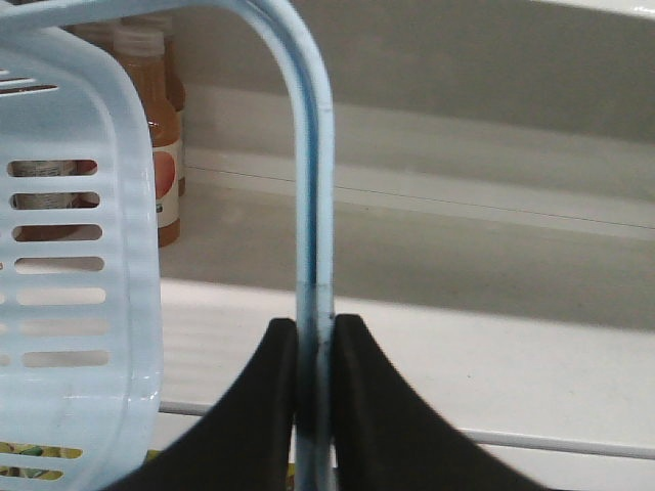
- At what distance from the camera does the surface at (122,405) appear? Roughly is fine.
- 25 centimetres.
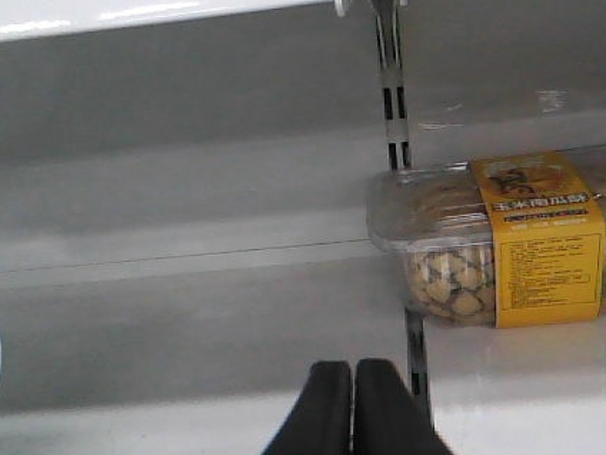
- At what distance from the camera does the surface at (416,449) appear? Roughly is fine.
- 9 centimetres.
